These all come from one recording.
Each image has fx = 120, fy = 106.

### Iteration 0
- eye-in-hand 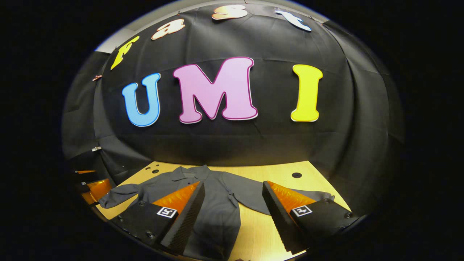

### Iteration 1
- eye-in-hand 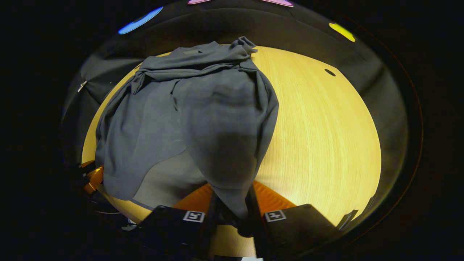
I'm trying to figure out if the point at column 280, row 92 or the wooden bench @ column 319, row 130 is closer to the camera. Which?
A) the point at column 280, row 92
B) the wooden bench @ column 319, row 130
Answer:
B
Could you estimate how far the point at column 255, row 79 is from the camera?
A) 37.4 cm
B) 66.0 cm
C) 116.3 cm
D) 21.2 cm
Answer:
D
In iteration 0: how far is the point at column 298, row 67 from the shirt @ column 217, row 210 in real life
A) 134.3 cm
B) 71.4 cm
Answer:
B
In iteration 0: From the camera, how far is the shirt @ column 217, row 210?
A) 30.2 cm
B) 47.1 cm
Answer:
A
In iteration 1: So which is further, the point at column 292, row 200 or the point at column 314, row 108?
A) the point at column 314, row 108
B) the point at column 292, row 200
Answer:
A
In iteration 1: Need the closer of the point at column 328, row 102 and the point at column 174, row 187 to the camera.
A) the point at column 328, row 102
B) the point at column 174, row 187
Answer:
B
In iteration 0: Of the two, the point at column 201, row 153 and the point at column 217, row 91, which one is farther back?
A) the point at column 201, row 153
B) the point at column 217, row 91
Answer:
A
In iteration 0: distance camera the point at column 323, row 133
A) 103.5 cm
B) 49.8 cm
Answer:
B
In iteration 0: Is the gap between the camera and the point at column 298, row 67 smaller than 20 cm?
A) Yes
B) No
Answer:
B
